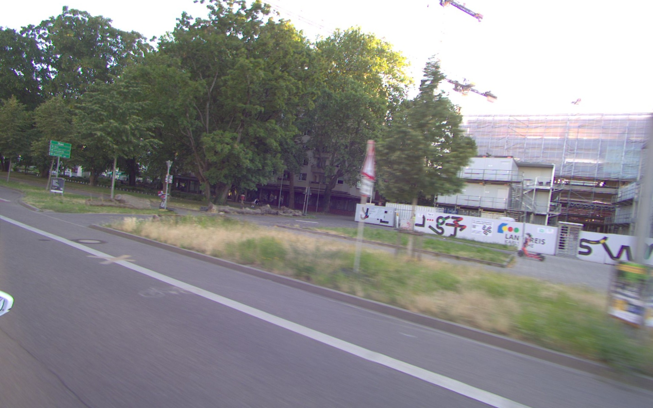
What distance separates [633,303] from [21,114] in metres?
45.4

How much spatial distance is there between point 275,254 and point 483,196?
112 ft

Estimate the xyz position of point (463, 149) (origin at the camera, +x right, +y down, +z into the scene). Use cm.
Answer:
(420, -189, 1039)

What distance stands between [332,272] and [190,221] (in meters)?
7.81

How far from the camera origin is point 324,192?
5105cm

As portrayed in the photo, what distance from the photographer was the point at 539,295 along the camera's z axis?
21.3 feet

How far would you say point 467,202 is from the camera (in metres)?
37.6

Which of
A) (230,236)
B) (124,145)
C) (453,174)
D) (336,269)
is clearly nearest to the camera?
(336,269)

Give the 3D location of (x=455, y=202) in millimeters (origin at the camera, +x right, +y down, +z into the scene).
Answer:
(14564, -1167, 38271)

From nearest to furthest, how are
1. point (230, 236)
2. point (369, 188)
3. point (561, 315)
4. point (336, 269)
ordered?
point (561, 315), point (369, 188), point (336, 269), point (230, 236)

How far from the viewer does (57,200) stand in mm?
19474

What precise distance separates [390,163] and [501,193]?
99.3 ft

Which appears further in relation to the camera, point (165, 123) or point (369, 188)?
point (165, 123)

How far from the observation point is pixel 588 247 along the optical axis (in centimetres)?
2363

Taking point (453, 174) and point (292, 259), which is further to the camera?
point (453, 174)

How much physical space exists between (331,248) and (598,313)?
22.0 feet

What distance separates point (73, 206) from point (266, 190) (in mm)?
55165

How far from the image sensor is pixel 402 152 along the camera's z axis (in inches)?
404

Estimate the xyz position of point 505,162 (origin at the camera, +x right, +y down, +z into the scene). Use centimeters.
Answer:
(1888, -522, 3567)

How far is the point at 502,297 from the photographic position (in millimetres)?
6267

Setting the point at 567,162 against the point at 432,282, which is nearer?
the point at 432,282

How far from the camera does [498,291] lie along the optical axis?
6419 mm

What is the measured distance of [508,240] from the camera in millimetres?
26313
